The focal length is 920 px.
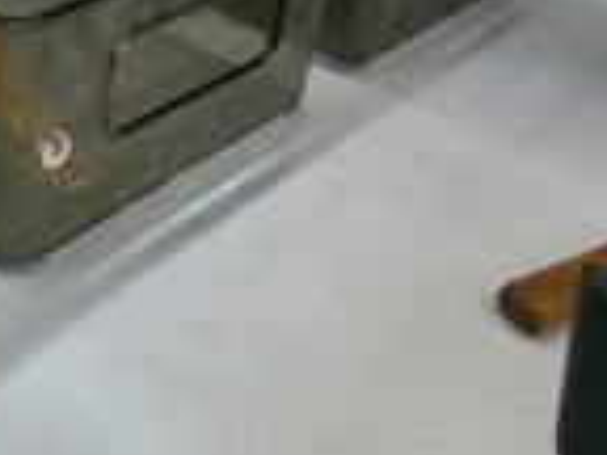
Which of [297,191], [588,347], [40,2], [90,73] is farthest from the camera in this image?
[40,2]

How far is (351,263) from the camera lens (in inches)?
11.13

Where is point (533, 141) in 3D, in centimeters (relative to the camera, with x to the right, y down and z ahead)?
(8.5, -3.2, 36.4)

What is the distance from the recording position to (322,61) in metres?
0.384

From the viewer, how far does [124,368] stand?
22.9 cm

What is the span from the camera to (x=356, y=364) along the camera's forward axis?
0.247 meters

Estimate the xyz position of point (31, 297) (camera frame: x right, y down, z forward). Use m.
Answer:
(-0.074, 0.019, 0.242)

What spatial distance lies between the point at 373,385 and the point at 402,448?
0.80 inches

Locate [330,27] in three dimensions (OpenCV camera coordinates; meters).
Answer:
(0.010, -0.080, 0.374)

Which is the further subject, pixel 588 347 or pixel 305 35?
pixel 305 35

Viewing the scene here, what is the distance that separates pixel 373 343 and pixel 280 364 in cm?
2.9

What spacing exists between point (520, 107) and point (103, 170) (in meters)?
0.192

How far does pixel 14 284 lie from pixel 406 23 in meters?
0.218

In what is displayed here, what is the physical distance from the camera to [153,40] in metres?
0.370

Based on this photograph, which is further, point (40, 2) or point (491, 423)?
point (40, 2)

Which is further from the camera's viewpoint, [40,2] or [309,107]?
[40,2]

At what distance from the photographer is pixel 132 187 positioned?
0.276m

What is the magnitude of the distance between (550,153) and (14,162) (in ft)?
0.687

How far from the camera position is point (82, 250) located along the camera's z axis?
26.0 cm

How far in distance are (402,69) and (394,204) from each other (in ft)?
0.326

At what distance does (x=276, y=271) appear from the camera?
272mm

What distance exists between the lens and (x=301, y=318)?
10.17 inches

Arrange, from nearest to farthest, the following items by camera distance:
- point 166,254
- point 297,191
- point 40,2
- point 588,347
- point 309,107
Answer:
1. point 588,347
2. point 166,254
3. point 297,191
4. point 309,107
5. point 40,2
